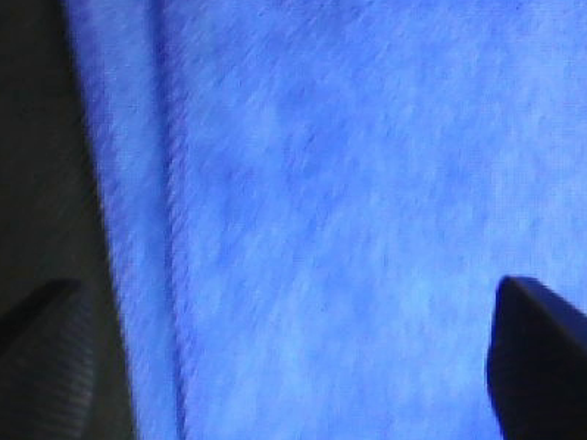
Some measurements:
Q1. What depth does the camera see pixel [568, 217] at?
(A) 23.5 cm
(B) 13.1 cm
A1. A

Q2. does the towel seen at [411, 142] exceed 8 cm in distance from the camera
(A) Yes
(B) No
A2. A

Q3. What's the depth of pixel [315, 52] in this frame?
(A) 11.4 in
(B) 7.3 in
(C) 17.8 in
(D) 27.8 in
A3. B

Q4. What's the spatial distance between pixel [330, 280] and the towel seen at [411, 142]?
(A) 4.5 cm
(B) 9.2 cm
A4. A

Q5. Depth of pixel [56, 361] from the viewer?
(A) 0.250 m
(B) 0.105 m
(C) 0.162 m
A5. B

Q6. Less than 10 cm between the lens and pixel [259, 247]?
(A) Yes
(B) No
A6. B

